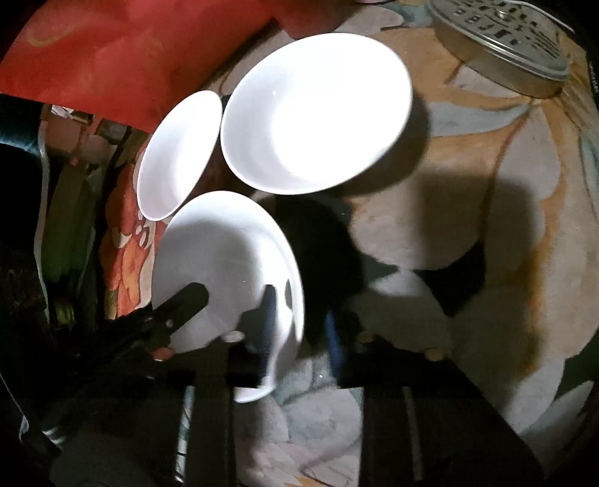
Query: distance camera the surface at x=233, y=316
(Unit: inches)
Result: 5.9 in
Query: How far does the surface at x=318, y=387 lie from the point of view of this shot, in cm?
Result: 12.9 cm
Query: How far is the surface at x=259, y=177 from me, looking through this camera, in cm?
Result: 11.5 cm
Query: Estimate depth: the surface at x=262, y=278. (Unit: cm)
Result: 14.8 cm
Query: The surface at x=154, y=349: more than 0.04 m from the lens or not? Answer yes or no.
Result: yes
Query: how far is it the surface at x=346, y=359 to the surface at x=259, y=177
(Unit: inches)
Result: 3.7 in
